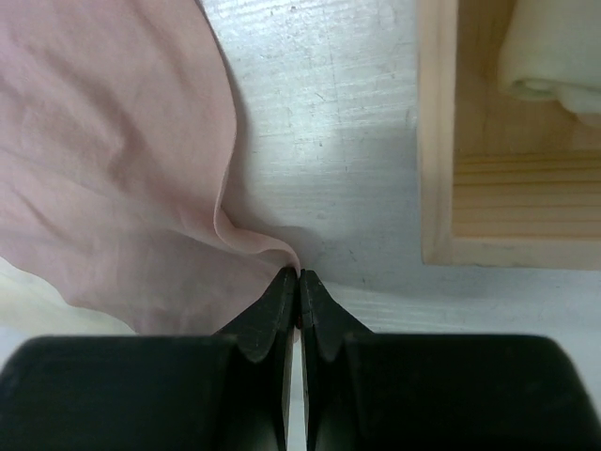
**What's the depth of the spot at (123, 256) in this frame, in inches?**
Around 6.8 in.

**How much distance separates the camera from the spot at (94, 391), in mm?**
About 31 mm.

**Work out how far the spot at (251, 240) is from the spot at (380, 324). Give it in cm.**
About 6.8 cm apart.

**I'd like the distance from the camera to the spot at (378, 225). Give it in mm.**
Approximately 136 mm.

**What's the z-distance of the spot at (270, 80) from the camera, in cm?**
Around 11.8 cm.

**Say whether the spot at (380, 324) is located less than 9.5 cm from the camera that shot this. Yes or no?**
No.

